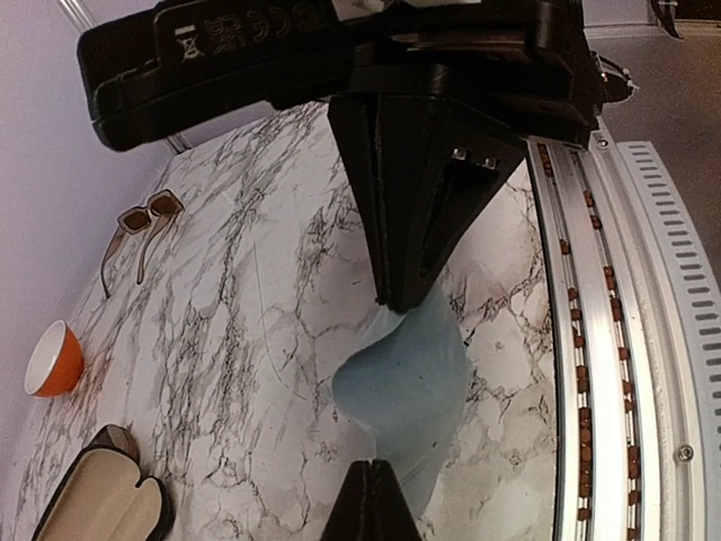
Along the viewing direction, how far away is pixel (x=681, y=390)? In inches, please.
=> approximately 6.6 in
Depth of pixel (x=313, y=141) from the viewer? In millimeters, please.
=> approximately 500 mm
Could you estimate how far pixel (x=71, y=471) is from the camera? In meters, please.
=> approximately 0.217 m
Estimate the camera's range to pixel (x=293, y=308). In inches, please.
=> approximately 12.9 in
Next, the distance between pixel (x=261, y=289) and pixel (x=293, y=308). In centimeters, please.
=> approximately 5.2 cm
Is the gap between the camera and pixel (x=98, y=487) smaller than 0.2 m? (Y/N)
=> N
